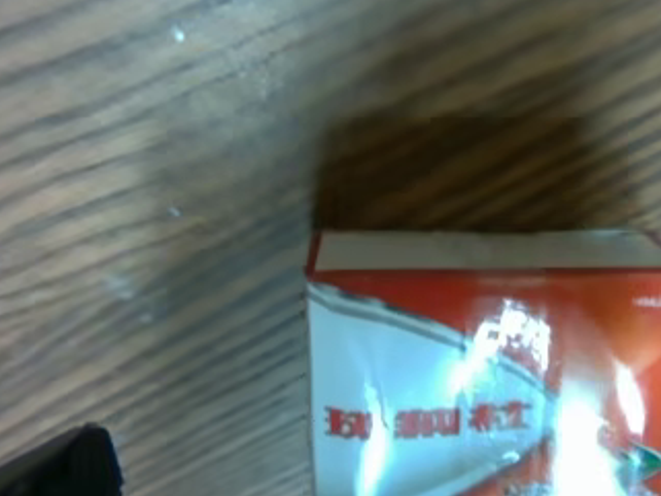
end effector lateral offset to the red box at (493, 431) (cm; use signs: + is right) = +1.1
